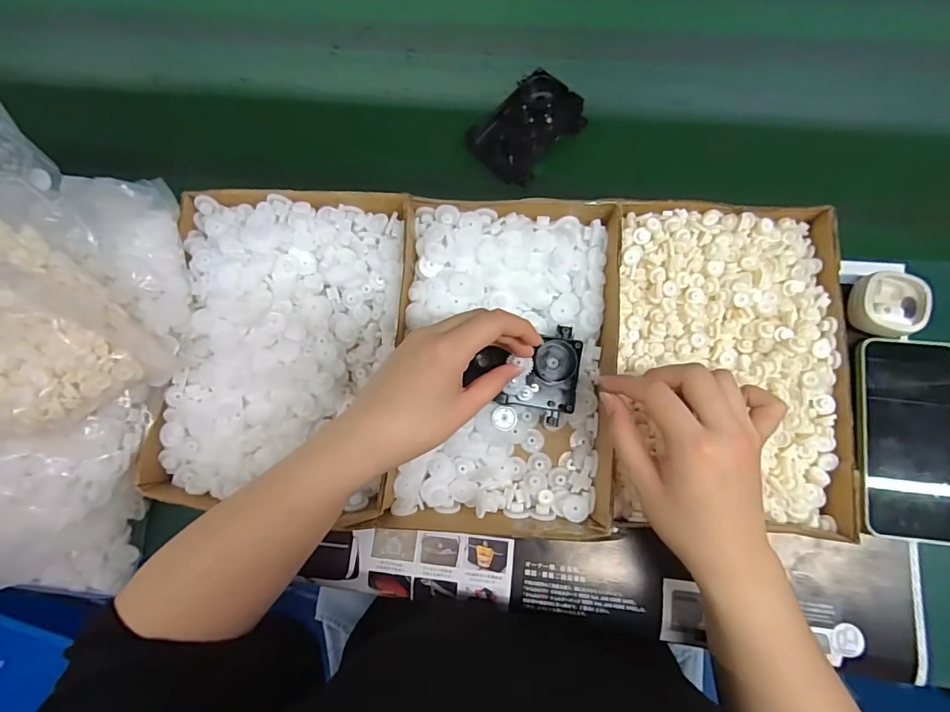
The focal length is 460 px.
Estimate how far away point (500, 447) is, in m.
0.363
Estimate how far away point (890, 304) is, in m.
0.373
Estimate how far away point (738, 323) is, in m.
0.354
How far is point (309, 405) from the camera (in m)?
0.377
